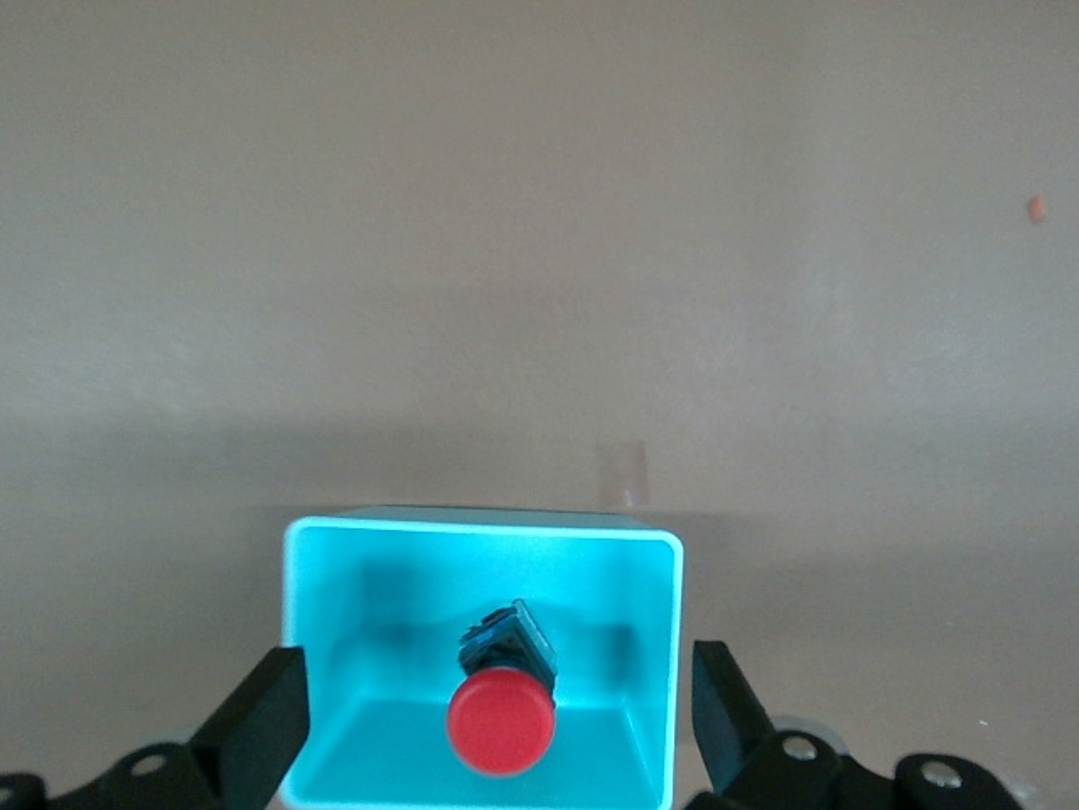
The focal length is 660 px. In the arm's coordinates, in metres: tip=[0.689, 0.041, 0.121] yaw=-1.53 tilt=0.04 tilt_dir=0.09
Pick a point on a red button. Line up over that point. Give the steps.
Red button: pixel (499, 719)
Spot straight below the gripper: (524, 530)
Gap right in the image ≈ -0.007 m
Gap up in the image ≈ -0.052 m
Image right, in the arm's axes = (cos(yaw), sin(yaw)) = (cos(-1.53), sin(-1.53)) = (0.041, -0.999)
Image up, in the arm's axes = (-sin(yaw), cos(yaw)) = (0.999, 0.041)
Move = gap right × image right + gap up × image up = -0.007 × (0.041, -0.999) + (-0.052) × (0.999, 0.041) = (-0.052, 0.005) m
New position = tip + move = (0.689, 0.041) + (-0.052, 0.005) = (0.637, 0.046) m
Length of the move = √((-0.052)² + 0.005²) = 0.052 m
Already lined up (within 0.02 m)? 0.052 ≥ 0.02, so no
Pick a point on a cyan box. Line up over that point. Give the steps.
Cyan box: pixel (336, 623)
Spot straight below the gripper: (524, 530)
Gap right in the image ≈ -0.082 m
Gap up in the image ≈ -0.034 m
Image right, in the arm's axes = (cos(yaw), sin(yaw)) = (cos(-1.53), sin(-1.53)) = (0.041, -0.999)
Image up, in the arm's axes = (-sin(yaw), cos(yaw)) = (0.999, 0.041)
Move = gap right × image right + gap up × image up = -0.082 × (0.041, -0.999) + (-0.034) × (0.999, 0.041) = (-0.037, 0.081) m
New position = tip + move = (0.689, 0.041) + (-0.037, 0.081) = (0.652, 0.122) m
Length of the move = √((-0.037)² + 0.081²) = 0.089 m
Already lined up (within 0.02 m)? 0.089 ≥ 0.02, so no
